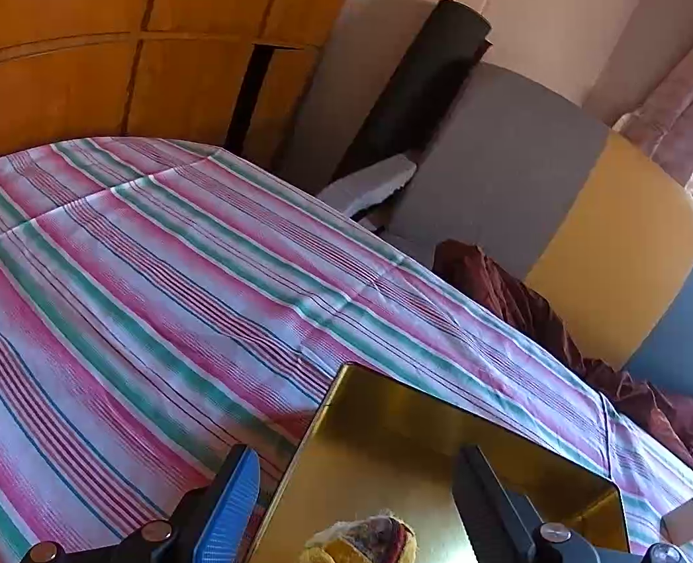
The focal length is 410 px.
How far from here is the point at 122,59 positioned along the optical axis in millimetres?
579

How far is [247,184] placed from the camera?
55.1cm

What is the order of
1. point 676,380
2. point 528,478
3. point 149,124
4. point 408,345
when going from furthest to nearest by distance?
point 676,380 > point 149,124 > point 408,345 > point 528,478

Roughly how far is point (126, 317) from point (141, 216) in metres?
0.163

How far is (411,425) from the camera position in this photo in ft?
0.969

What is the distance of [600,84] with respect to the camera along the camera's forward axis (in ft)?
3.052

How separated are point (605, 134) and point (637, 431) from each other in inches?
29.21

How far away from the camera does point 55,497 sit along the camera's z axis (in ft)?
0.552

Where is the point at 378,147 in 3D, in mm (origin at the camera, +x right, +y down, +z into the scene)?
(84, -367, 1068)

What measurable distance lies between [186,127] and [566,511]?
1005 mm

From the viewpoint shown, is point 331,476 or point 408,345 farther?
point 408,345

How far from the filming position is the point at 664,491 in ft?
1.174

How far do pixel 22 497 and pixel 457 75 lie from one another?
3.845 feet

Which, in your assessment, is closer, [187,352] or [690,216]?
[187,352]

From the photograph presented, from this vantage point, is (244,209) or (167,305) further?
(244,209)

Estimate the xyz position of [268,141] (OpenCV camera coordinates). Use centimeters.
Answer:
(-24.1, -44.4, 120.8)

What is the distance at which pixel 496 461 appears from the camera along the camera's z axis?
0.953 feet

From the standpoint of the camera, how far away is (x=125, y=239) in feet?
1.237

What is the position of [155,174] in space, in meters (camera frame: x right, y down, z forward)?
(-0.256, -0.153, 0.499)

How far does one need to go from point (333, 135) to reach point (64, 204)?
1047mm

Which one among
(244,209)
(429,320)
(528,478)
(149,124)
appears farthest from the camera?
(149,124)

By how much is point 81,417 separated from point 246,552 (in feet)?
0.462

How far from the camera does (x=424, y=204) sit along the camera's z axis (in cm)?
100.4
